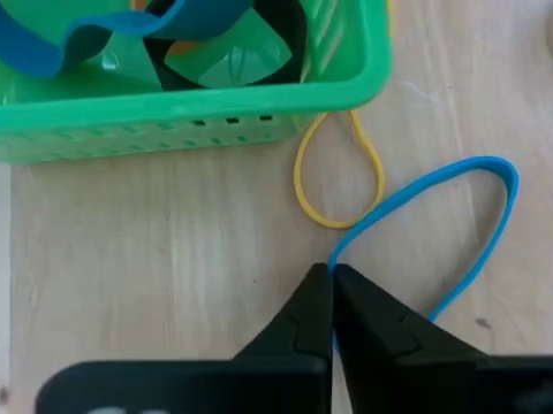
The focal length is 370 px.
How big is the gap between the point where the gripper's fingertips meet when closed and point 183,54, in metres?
0.078

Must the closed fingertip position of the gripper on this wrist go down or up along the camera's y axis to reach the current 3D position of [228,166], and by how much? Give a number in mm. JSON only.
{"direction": "up", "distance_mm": 32}

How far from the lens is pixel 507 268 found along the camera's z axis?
104mm

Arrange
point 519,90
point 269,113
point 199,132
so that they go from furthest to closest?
1. point 519,90
2. point 199,132
3. point 269,113

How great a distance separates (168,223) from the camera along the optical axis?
10.6 cm

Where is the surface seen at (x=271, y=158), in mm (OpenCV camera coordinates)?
(-1, -14, 108)

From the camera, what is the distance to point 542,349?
0.101 meters

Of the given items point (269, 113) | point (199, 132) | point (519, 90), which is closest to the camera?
point (269, 113)

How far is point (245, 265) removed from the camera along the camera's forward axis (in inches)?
4.10

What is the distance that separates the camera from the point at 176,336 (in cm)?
10.2

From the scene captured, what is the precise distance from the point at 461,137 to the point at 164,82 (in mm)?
86

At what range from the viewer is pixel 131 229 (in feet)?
0.346

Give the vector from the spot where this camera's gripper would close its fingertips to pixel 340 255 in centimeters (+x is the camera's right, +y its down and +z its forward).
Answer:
(0.3, -0.6, -0.4)

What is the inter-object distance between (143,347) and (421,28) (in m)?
0.123

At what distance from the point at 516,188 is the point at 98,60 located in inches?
5.06

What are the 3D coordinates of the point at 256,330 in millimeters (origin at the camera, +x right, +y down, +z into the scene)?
(-5, 34, 102)

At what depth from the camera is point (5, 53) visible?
0.345ft

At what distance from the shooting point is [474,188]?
0.349 ft

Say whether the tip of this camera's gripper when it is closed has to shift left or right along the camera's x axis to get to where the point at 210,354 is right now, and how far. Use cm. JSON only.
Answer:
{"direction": "left", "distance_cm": 3.3}

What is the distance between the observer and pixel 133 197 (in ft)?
0.349

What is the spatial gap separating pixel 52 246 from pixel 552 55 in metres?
0.159

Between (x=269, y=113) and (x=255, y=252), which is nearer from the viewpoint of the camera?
(x=269, y=113)

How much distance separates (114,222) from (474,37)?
0.395 ft

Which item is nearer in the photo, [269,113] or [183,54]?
[269,113]

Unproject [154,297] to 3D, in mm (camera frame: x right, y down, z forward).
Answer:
(-33, 25, 103)

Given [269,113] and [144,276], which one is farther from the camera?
[144,276]

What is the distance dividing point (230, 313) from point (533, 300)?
8.6 cm
